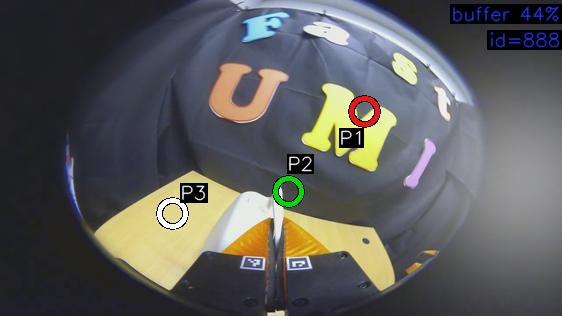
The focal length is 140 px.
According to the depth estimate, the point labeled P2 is 556 millimeters from the camera.
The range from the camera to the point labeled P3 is 307 millimeters.
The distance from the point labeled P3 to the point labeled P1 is 782 millimeters.
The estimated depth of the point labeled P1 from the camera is 431 millimeters.
